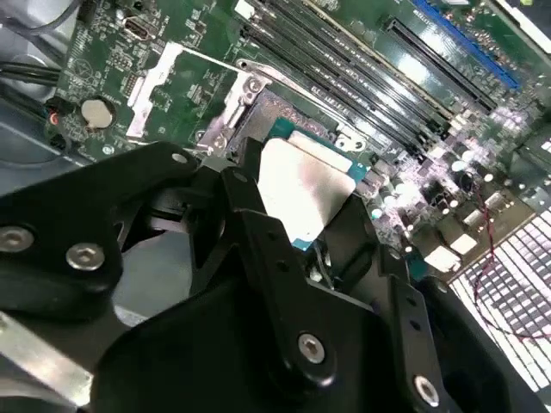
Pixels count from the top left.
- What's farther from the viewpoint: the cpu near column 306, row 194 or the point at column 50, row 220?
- The cpu near column 306, row 194
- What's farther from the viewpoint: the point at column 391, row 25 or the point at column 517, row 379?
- The point at column 391, row 25
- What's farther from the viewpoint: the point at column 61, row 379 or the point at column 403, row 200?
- The point at column 403, row 200
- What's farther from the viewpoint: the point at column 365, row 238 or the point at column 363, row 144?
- The point at column 363, row 144
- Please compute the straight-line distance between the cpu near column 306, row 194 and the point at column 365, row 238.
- Approx. 3.5 centimetres
